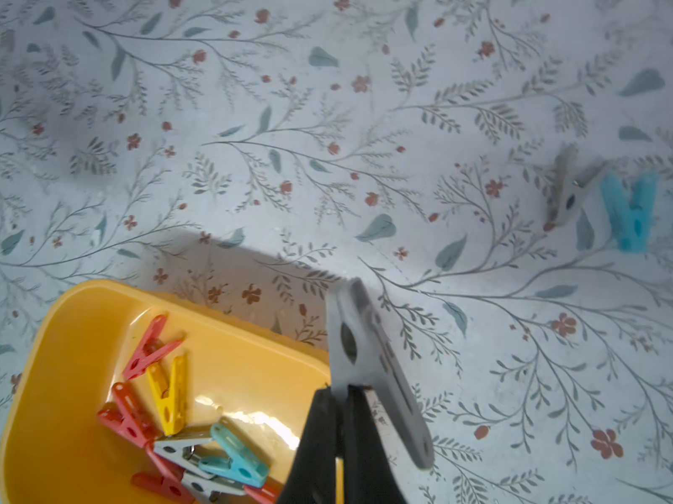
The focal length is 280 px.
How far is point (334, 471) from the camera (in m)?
0.068
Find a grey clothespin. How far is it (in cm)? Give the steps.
Location: (369, 366)
Edges: (335, 396), (400, 368)
Size in pixels = √((400 − 335)² + (396 − 368)²) = 71 px
Real size ≈ 2.2 cm
Distance from the camera = focal length × real size ÷ size in pixels = 280 × 2.2 ÷ 71 = 8.7 cm
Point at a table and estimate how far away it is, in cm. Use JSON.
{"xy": [245, 131], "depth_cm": 27.2}
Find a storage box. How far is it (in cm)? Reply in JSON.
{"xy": [70, 331], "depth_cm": 21.7}
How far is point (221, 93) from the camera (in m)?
0.282
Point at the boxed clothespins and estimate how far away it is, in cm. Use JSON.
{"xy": [170, 419], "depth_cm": 23.0}
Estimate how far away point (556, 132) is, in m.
0.223
